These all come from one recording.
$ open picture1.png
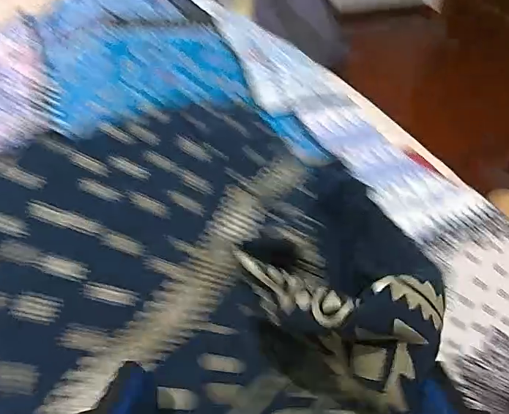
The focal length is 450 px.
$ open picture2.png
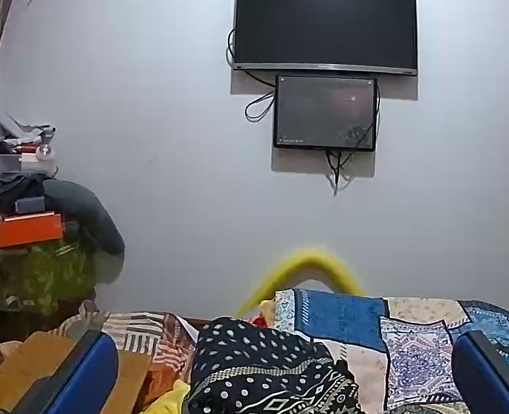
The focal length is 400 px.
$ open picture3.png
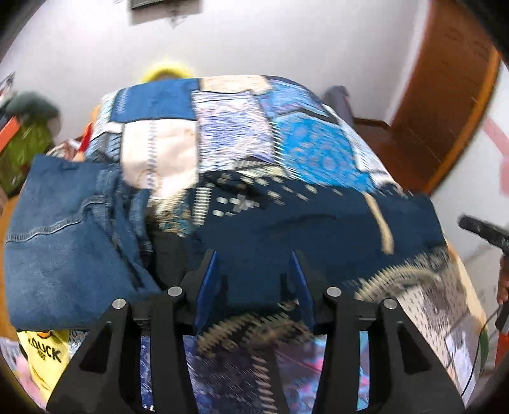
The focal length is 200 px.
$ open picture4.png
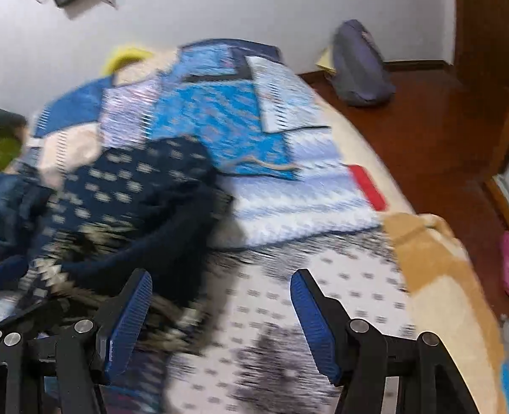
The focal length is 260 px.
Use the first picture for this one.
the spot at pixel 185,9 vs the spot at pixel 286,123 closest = the spot at pixel 286,123
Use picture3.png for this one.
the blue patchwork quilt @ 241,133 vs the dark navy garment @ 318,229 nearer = the dark navy garment
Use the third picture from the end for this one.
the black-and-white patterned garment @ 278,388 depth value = 0.42 meters
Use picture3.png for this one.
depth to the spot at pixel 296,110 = 0.41 meters
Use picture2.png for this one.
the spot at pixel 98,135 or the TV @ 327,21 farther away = the spot at pixel 98,135
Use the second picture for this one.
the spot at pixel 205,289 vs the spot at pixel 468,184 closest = the spot at pixel 468,184
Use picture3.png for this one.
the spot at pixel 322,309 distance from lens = 0.07 meters
